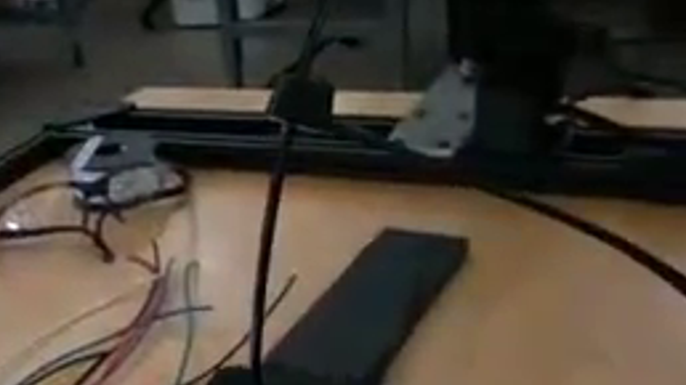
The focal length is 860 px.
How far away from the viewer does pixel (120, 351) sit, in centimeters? Around 42.2 centimeters.
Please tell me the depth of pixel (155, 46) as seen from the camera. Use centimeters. Estimated at 418.8 centimeters.
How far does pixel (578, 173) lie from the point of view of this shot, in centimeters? 54.9 centimeters or so.
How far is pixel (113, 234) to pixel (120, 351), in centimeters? About 13.8 centimeters.
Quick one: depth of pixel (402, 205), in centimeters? Somewhere near 55.8 centimeters.
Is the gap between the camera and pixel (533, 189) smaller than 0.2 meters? no
